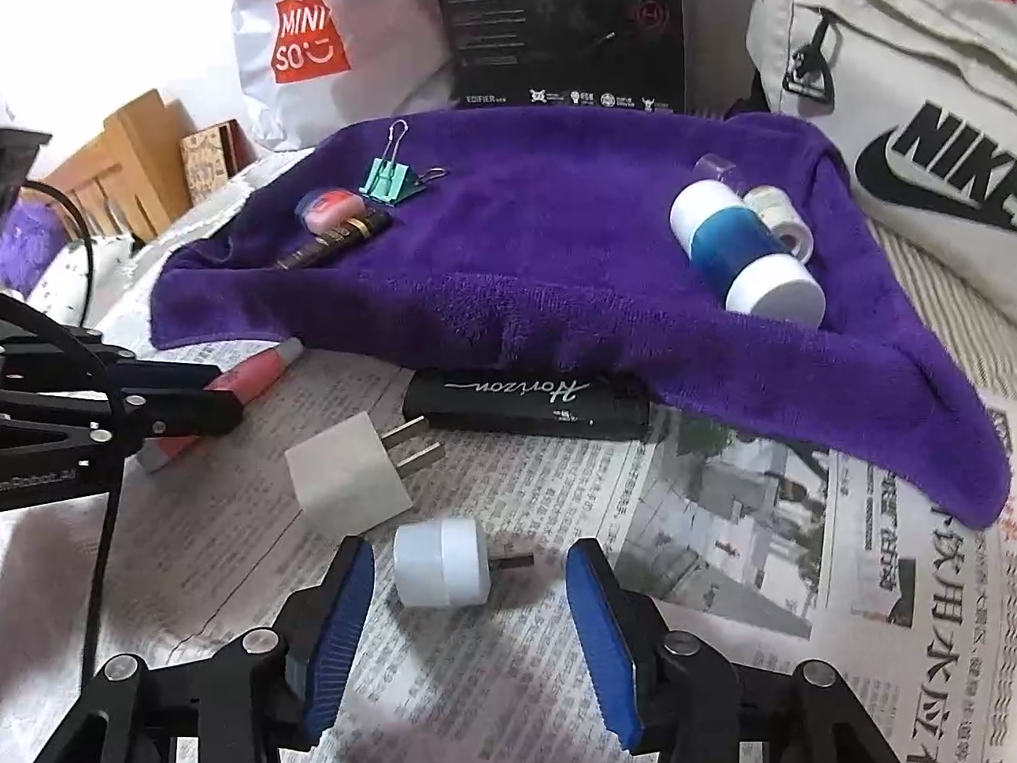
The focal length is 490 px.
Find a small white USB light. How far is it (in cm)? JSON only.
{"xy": [440, 564], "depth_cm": 11.1}
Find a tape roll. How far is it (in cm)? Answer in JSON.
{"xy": [786, 221], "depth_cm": 15.9}
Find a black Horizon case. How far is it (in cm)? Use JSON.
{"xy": [523, 402], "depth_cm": 15.0}
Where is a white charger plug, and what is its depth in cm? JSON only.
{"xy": [345, 477], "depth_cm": 12.9}
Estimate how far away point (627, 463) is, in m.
0.14
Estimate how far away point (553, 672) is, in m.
0.11
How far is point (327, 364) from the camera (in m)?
0.20
